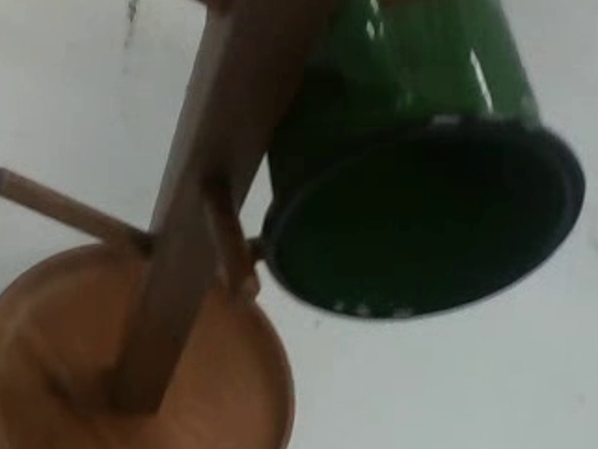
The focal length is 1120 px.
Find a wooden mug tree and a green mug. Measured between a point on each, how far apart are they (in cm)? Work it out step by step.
Wooden mug tree: at (135, 384), depth ≈ 48.8 cm
Green mug: at (423, 187), depth ≈ 36.0 cm
Difference in the image plane ≈ 12.3 cm
Depth difference = 48.8 - 36.0 = 12.8 cm
Distance = √(difference in the image plane² + depth difference²) = √(12.3² + 12.8²) = 17.8 cm
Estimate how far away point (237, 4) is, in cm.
27.1
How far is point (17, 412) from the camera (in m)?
0.504
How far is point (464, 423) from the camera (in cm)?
56.3
